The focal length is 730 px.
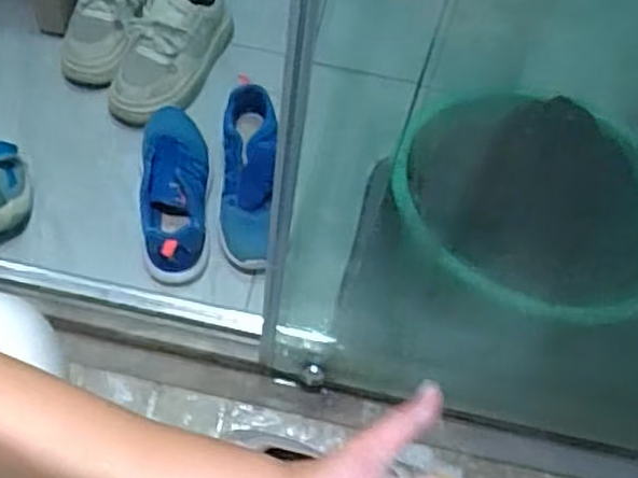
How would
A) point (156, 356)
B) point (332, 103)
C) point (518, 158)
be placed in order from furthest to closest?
point (332, 103)
point (518, 158)
point (156, 356)

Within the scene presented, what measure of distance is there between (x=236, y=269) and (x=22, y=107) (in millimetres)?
447

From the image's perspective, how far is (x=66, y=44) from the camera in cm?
113.7

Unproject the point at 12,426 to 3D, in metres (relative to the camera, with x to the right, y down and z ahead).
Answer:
(-0.139, 0.085, 0.325)

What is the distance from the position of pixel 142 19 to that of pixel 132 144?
18.9 centimetres

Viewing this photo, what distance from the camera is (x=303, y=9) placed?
1256 mm

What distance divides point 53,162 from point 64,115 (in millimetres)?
93

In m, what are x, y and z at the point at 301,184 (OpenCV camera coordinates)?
(-0.027, -0.083, 1.116)

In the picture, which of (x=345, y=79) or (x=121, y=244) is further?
(x=345, y=79)

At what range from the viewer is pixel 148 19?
1079 millimetres

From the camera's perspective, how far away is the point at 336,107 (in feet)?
3.914

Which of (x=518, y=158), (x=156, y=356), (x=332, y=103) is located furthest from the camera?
(x=332, y=103)

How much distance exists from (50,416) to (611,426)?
73.3 cm

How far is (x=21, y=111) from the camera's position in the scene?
44.09 inches

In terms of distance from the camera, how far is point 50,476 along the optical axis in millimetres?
329

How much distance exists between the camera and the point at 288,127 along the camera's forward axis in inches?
47.15

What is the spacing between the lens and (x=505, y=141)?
1051 millimetres

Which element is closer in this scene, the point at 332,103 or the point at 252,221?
the point at 252,221

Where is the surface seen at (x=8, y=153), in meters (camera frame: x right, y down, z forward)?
(-0.421, -0.116, 0.973)

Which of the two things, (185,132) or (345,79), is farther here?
(345,79)

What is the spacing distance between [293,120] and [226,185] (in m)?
0.251

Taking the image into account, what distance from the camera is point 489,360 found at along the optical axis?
0.890 m

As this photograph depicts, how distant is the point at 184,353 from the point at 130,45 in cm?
48.3
